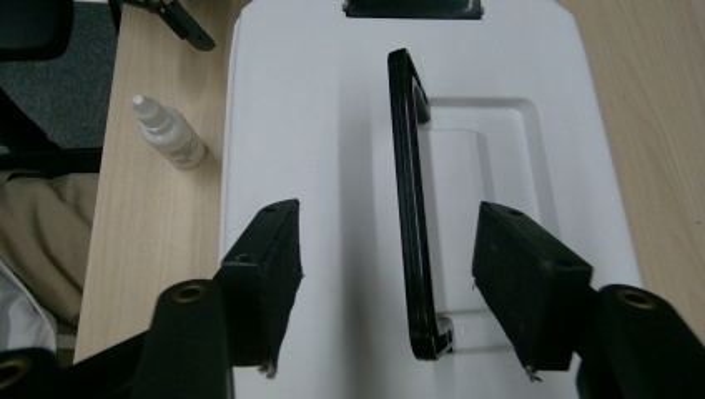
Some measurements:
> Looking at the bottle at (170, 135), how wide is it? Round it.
3 centimetres
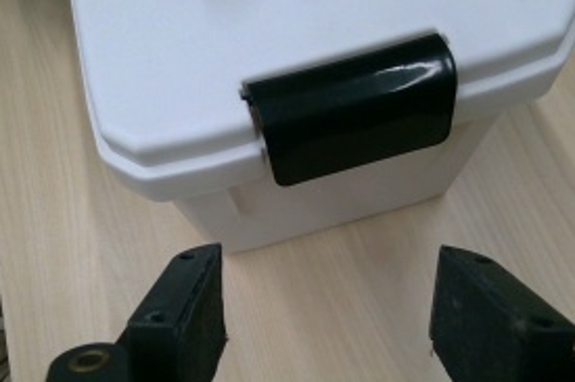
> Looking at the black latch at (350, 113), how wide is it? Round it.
4 centimetres
